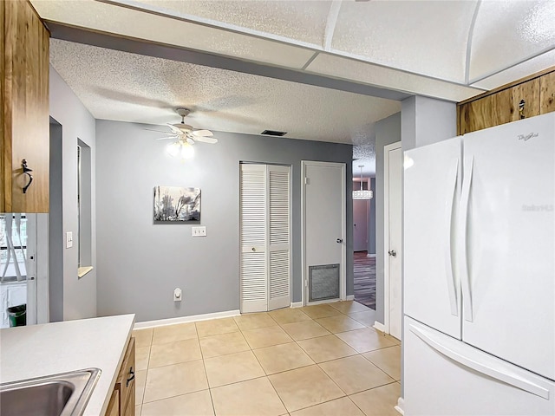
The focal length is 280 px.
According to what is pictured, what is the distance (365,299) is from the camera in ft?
14.8

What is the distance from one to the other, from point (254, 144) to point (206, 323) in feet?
8.01

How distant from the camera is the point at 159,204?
342 centimetres

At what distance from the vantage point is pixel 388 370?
8.18ft

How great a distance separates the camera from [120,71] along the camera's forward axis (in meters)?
2.09

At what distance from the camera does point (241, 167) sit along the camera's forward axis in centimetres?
387

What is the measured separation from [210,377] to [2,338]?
1.57 m

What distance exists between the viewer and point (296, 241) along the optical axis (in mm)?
4137

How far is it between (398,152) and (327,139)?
1.26 metres

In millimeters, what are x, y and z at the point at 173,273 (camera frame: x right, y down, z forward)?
(-1300, 821, 3486)

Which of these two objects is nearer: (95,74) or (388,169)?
(95,74)

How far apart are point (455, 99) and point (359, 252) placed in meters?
8.07

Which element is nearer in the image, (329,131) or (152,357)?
(152,357)

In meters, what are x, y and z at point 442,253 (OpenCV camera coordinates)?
(0.90, 0.25, 1.51)

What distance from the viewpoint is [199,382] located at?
2.31m

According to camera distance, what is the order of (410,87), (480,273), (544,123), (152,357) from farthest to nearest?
(152,357)
(410,87)
(480,273)
(544,123)

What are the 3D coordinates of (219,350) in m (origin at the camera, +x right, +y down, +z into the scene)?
(-0.59, 1.46, 2.85)

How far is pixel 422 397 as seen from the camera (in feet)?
5.26

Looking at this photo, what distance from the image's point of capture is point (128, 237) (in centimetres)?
332

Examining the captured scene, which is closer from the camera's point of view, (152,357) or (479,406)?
(479,406)

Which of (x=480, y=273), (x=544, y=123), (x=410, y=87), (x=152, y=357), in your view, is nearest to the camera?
(x=544, y=123)

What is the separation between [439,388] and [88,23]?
252cm

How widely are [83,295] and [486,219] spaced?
3323 mm
